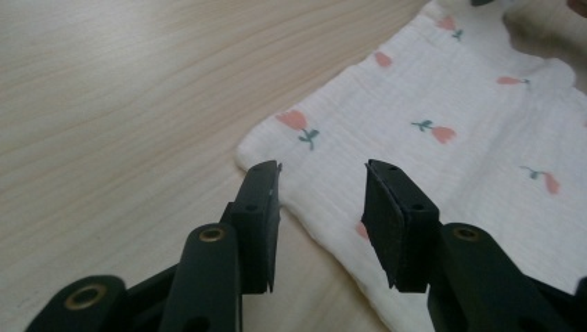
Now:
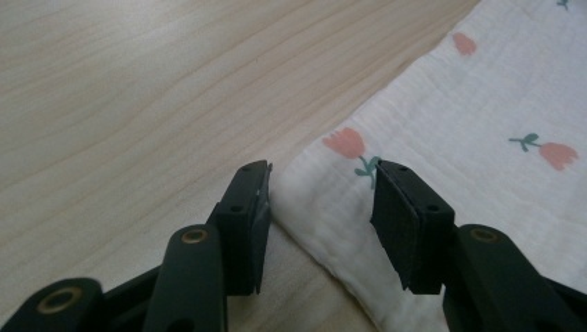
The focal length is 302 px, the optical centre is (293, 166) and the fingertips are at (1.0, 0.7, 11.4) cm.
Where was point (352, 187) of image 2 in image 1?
[296, 148]
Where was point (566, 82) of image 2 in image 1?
[455, 88]
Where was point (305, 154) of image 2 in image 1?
[263, 124]
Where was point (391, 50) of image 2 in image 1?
[329, 61]
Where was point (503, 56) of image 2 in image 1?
[411, 69]
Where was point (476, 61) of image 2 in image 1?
[391, 71]
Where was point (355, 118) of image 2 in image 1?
[300, 104]
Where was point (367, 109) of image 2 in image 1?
[309, 99]
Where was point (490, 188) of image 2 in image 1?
[395, 153]
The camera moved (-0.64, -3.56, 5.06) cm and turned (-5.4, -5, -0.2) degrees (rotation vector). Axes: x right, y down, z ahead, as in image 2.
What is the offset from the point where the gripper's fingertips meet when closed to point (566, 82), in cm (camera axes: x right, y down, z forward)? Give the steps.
Same point in image 1: (455, 88)
Lens distortion: small
Without the rotation = (455, 88) rotated by (5.4, 5, 0.2) degrees = (497, 52)
Parallax in x = 497 − 566 = -69 px
Pixels from centre = 497 − 293 = 204 px
Depth = (focal length × move right − pixels from centre × move ahead) ÷ parallax = (302 × (-0.64) − 204 × 5.06) ÷ (-69) = (-193.28 − 1032.24) ÷ (-69) = -1225.52 ÷ (-69) = 17.8 cm
Right of the camera ≈ 16.3 cm
Down from the camera ≈ -5.0 cm
Offset = (right, down, depth) − fingertips = (16.3, -5.0, 17.8) − (1.0, 0.7, 11.4) = (15.3, -5.7, 6.4) cm
Would closing now pinch that exact spot? no
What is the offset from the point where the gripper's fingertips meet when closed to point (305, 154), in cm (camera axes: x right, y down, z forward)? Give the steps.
Same point in image 1: (263, 124)
Lens distortion: small
Without the rotation = (263, 124) rotated by (5.4, 5, 0.2) degrees = (289, 95)
Parallax in y = 95 − 154 = -59 px
Pixels from centre = 95 − 166 = -71 px
Depth = (focal length × move down − pixels from centre × move ahead) ÷ parallax = (302 × (-3.56) − (-71) × 5.06) ÷ (-59) = (-1075.12 − (-359.26)) ÷ (-59) = -715.86 ÷ (-59) = 12.1 cm
Right of the camera = (x − centre x) × depth ÷ focal length = (305 − 293) × 12.1 ÷ 302 = 0.5 cm
Down from the camera = (y − centre y) × depth ÷ focal length = (154 − 166) × 12.1 ÷ 302 = -0.5 cm
Offset = (right, down, depth) − fingertips = (0.5, -0.5, 12.1) − (1.0, 0.7, 11.4) = (-0.5, -1.2, 0.7) cm
Would closing now pinch that exact spot? maybe
